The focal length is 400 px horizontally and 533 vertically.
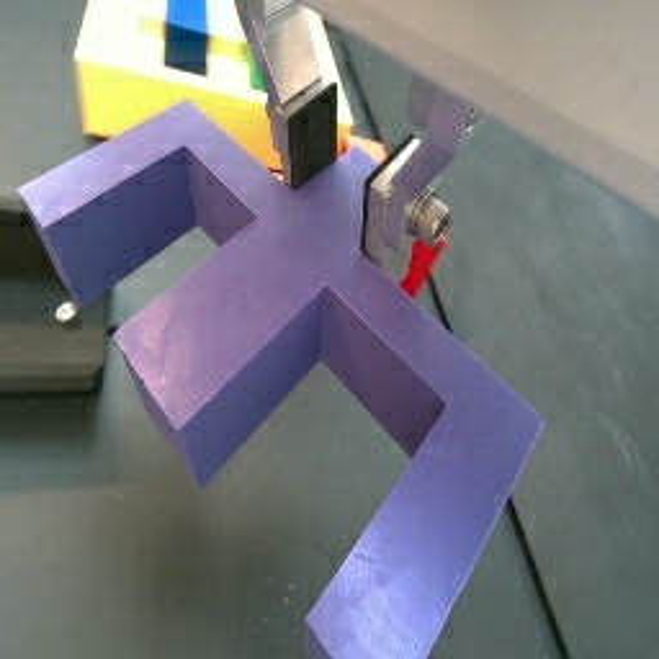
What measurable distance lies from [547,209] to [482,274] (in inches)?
2.64

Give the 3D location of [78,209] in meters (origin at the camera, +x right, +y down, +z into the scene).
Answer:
(-0.081, -0.030, 0.133)

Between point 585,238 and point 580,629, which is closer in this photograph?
point 580,629

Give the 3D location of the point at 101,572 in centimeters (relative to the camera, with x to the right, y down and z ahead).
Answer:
(-11.0, 9.1, 19.8)

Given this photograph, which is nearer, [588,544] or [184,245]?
[588,544]

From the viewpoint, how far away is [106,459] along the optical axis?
224 mm

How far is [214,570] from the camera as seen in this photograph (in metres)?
0.215

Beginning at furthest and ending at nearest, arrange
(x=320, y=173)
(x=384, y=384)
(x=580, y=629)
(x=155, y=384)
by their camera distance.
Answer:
(x=580, y=629), (x=320, y=173), (x=384, y=384), (x=155, y=384)

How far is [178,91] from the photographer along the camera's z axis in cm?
33.1

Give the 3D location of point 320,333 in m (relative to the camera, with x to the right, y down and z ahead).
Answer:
(-0.001, 0.001, 0.135)

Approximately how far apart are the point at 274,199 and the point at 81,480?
166mm

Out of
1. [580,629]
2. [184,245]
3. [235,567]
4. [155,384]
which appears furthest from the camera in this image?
[184,245]

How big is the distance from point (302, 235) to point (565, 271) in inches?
10.99

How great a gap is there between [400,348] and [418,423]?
1.9cm

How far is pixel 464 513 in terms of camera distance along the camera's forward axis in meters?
0.092

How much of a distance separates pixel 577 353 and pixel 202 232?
30.1 cm

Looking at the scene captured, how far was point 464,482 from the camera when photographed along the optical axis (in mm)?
96

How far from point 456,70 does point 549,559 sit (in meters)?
0.278

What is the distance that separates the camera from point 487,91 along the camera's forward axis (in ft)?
0.231

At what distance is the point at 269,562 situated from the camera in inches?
8.86

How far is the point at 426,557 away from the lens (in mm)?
87

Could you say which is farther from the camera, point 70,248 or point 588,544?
point 588,544

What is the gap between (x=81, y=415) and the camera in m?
0.230
